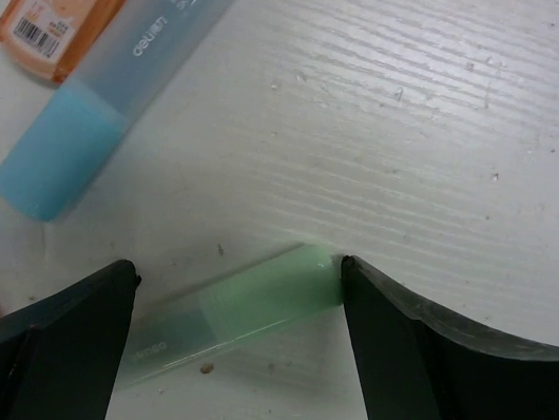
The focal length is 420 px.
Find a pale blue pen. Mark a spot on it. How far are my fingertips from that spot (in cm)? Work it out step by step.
Where the fingertips would meet: at (237, 268), depth: about 14.9 cm
Pale blue pen: at (50, 168), depth: about 12.9 cm
Ahead = object depth - fingertip depth = 12.9 - 14.9 = -2.0 cm
Right of the fingertips: about -5.8 cm
Down from the fingertips: about -3.3 cm
Straight-line distance = sqrt(ahead^2 + right^2 + down^2) = sqrt((-2.0)^2 + (-5.8)^2 + (-3.3)^2) = 7.0 cm
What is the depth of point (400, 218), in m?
0.14
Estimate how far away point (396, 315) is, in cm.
9.2
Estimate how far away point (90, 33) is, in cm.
12.8
